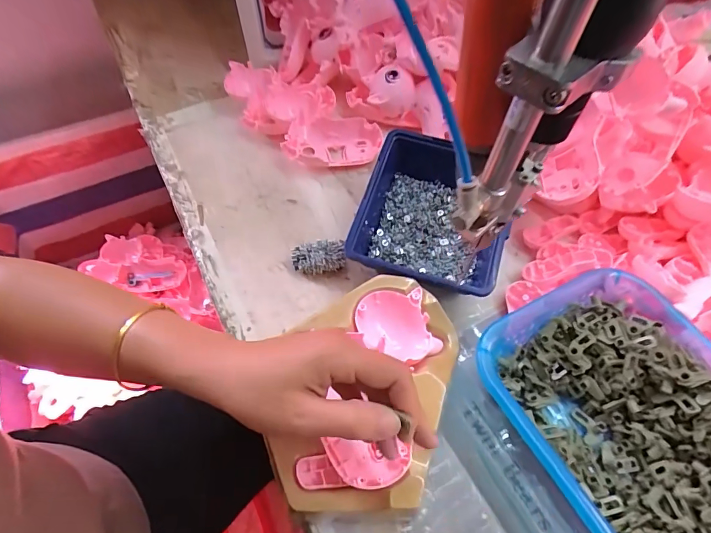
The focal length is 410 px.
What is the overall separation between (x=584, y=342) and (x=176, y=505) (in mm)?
462

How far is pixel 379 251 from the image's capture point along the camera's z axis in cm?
43.4

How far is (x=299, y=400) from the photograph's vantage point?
22.9 cm

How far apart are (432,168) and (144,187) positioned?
3.196 feet

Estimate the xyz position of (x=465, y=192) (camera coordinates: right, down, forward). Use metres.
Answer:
(0.047, -0.032, 0.175)

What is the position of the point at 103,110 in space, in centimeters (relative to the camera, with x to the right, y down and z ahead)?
(-51.0, -31.7, 82.6)

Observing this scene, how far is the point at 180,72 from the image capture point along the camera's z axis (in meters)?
0.626

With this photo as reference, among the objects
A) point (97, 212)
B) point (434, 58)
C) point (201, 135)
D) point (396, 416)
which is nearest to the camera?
point (396, 416)

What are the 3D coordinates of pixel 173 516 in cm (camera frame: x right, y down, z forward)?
(-20.5, 28.3, 46.1)

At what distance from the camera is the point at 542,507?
319 mm

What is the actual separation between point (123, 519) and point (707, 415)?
472 mm

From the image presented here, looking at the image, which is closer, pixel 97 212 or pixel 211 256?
pixel 211 256

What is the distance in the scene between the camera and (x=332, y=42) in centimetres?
53.9

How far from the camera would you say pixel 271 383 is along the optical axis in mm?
233

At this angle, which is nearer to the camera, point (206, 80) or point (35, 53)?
point (206, 80)

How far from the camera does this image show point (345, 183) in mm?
509

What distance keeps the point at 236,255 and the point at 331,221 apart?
0.115m

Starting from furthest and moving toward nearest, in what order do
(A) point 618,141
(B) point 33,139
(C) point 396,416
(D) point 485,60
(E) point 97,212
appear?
1. (E) point 97,212
2. (B) point 33,139
3. (A) point 618,141
4. (C) point 396,416
5. (D) point 485,60

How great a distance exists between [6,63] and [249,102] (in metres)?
0.763

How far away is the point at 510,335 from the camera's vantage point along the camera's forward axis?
347 mm

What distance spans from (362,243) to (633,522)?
0.316m

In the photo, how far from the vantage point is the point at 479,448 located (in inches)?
13.55
